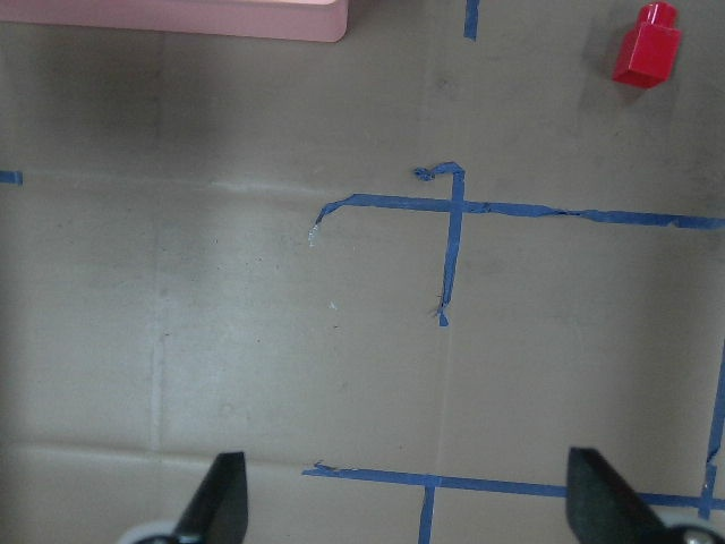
The red block lies to the gripper's right.
